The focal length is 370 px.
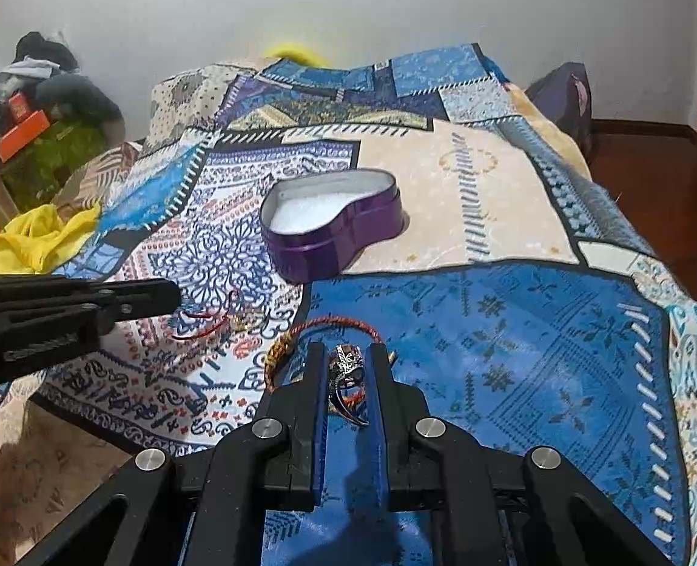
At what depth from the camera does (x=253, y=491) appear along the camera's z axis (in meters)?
0.062

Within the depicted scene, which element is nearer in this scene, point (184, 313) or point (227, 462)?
point (227, 462)

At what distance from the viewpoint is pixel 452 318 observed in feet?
0.585

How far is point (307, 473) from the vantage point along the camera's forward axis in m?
0.070

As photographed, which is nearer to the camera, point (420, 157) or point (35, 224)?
point (420, 157)

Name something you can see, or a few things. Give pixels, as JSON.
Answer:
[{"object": "thin red string", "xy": [200, 335]}]

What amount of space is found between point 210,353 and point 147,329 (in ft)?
0.158

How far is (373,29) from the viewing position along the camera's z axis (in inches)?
47.42

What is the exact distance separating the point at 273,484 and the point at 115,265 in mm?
268

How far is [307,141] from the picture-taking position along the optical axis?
0.368 meters

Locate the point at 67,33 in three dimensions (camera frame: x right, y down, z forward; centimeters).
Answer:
(-136.7, -119.1, 111.8)

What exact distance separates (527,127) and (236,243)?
466mm

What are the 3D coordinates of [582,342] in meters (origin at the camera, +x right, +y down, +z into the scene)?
(0.108, 0.029, 0.147)

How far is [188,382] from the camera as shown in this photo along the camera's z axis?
0.189 meters

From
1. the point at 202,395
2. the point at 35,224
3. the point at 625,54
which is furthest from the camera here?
the point at 625,54

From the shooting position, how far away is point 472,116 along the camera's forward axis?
1.831 feet

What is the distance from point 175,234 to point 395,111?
0.278 metres

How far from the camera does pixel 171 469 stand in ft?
0.213
